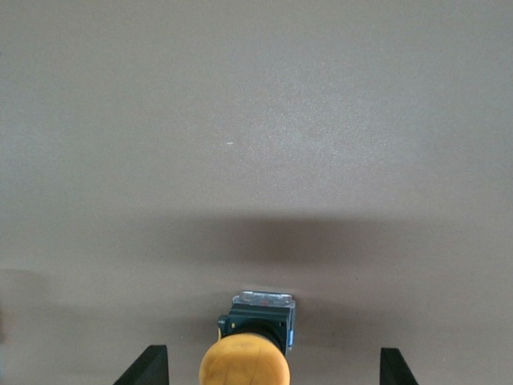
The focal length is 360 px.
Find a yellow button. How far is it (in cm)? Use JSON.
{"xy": [244, 369], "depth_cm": 14.8}
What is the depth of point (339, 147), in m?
0.21
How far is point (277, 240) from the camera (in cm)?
22.1
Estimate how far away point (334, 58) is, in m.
0.21
